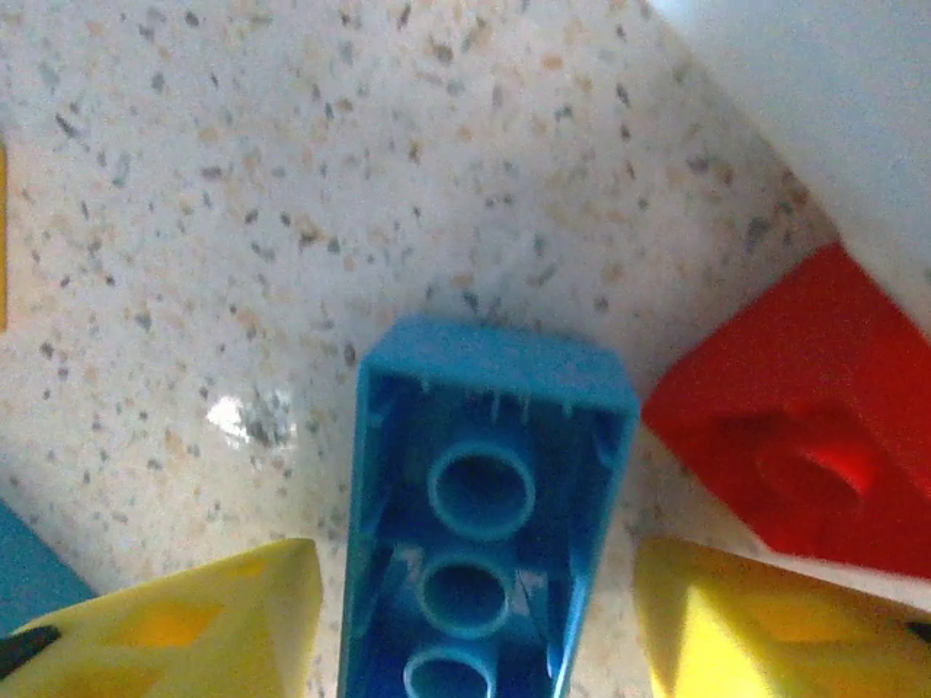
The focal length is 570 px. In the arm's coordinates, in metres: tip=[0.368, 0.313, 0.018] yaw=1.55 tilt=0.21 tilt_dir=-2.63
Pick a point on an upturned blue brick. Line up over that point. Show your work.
Upturned blue brick: at (480, 495)
Going straight down, the gripper lands at: (476, 566)
Gap right in the image: about 0.003 m
Gap up in the image: about 0.019 m
Image right, in the arm's axes = (cos(yaw), sin(yaw)) = (cos(1.55), sin(1.55)) = (0.021, 1.000)
Image up, in the arm's axes = (-sin(yaw), cos(yaw)) = (-1.000, 0.021)
Move = gap right * image right + gap up * image up = 0.003 * (0.021, 1.000) + 0.019 * (-1.000, 0.021) = (-0.019, 0.003) m
Goal = tip + move = (0.368, 0.313) + (-0.019, 0.003) = (0.349, 0.316) m
Distance to move = sqrt((-0.019)^2 + 0.003^2) = 0.019 m
Lined up already (within 0.02 m)? 0.019 < 0.02, so yes
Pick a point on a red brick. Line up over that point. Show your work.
Red brick: at (793, 436)
Going straight down, the gripper lands at: (476, 566)
Gap right in the image: about 0.039 m
Gap up in the image: about 0.030 m
Image right, in the arm's axes = (cos(yaw), sin(yaw)) = (cos(1.55), sin(1.55)) = (0.021, 1.000)
Image up, in the arm's axes = (-sin(yaw), cos(yaw)) = (-1.000, 0.021)
Move = gap right * image right + gap up * image up = 0.039 * (0.021, 1.000) + 0.030 * (-1.000, 0.021) = (-0.029, 0.040) m
Goal = tip + move = (0.368, 0.313) + (-0.029, 0.040) = (0.339, 0.353) m
Distance to move = sqrt((-0.029)^2 + 0.040^2) = 0.049 m
Lined up already (within 0.02 m)? 0.049 >= 0.02, so no
